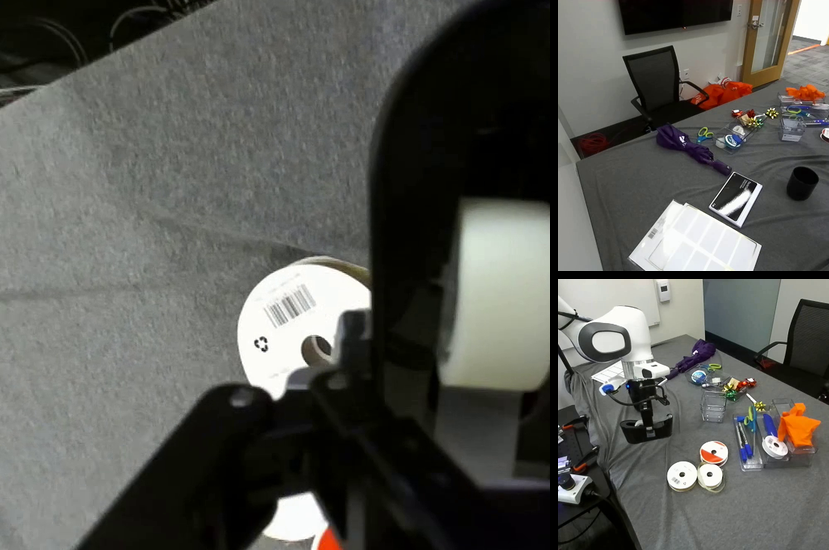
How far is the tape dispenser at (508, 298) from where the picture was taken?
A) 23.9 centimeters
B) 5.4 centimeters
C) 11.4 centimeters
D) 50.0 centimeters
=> C
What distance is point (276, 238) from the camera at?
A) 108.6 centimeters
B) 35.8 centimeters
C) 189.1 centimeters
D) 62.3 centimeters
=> B
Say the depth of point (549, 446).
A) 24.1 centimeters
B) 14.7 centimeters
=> B
